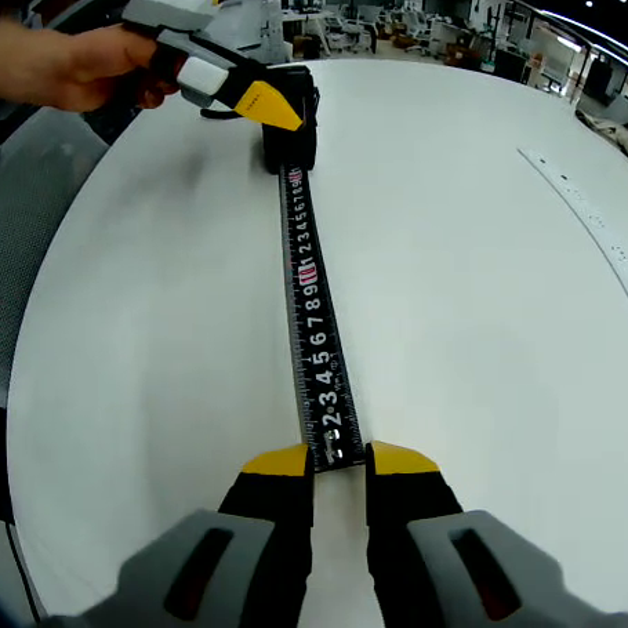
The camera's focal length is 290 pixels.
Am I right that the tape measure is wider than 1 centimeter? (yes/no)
yes
